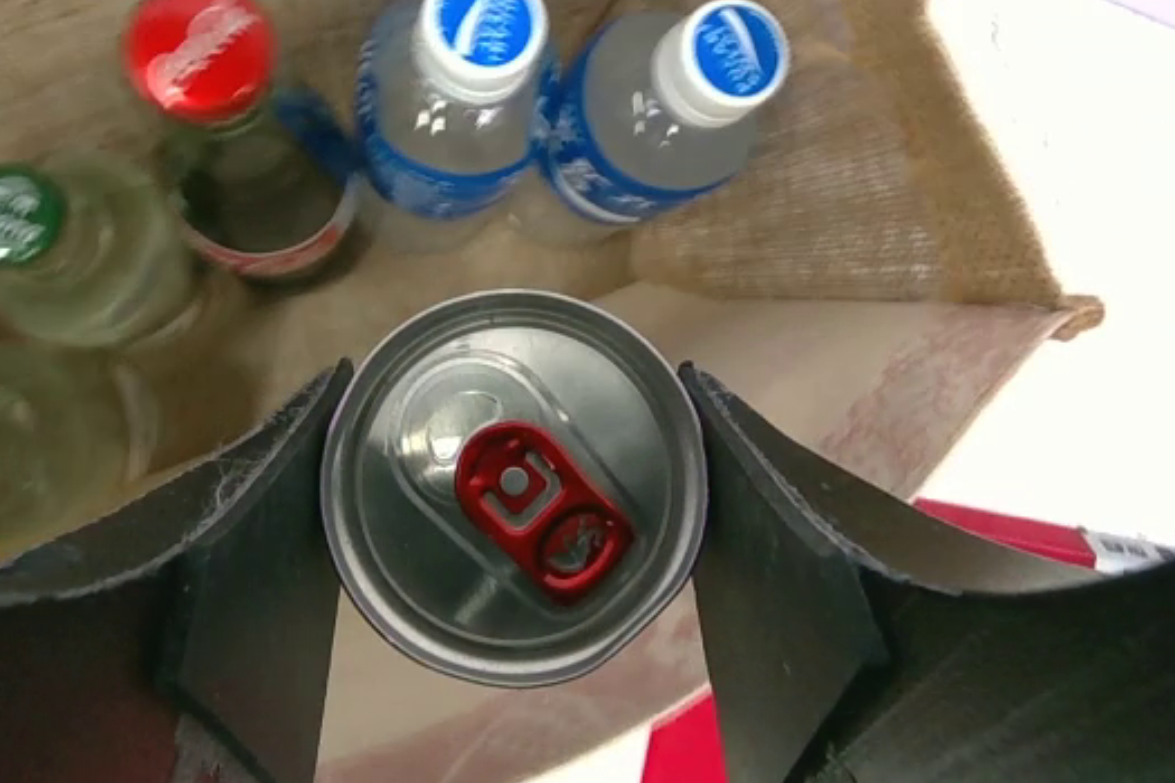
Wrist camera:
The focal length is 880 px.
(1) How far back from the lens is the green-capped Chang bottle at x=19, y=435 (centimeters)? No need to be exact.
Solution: about 25 cm
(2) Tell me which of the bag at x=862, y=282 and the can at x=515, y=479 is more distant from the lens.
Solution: the bag
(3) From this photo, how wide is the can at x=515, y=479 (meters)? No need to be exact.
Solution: about 0.05 m
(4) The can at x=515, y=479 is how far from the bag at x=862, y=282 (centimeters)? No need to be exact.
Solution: about 16 cm
